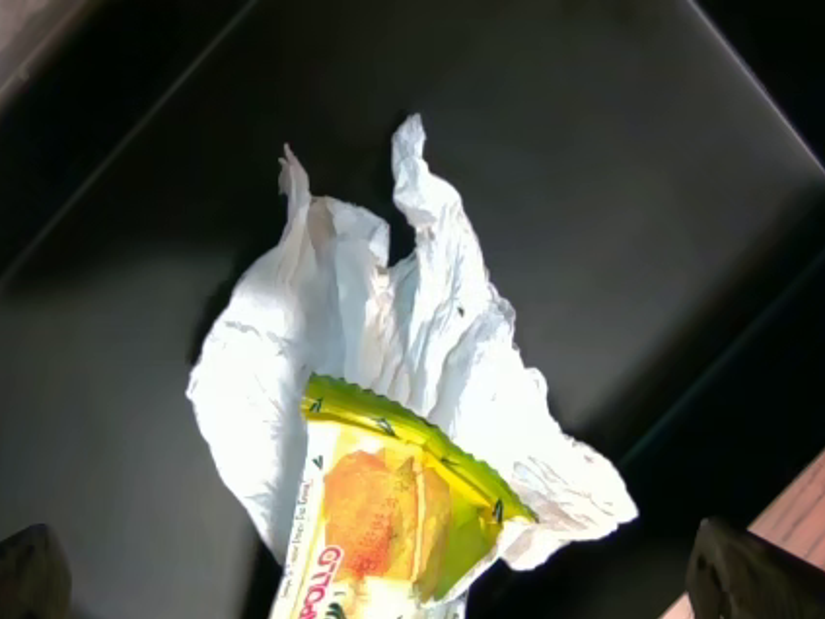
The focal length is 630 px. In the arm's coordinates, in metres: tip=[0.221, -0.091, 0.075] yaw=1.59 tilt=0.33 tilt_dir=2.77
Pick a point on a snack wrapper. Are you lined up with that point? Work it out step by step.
Snack wrapper: pixel (403, 512)
Spot straight below the gripper: (342, 492)
Offset right in the picture ≈ 0.014 m
Offset up in the picture ≈ -0.006 m
Picture right, in the arm's axes = (cos(yaw), sin(yaw)) = (cos(1.59), sin(1.59)) = (-0.019, 1.000)
Picture up, in the arm's axes = (-sin(yaw), cos(yaw)) = (-1.000, -0.019)
Move = offset right × picture right + offset up × picture up = 0.014 × (-0.019, 1.000) + (-0.006) × (-1.000, -0.019) = (0.006, 0.014) m
New position = tip + move = (0.221, -0.091) + (0.006, 0.014) = (0.227, -0.077) m
Distance to move = √(0.006² + 0.014²) = 0.015 m
Lined up (within 0.02 m)? 0.015 < 0.02, so yes
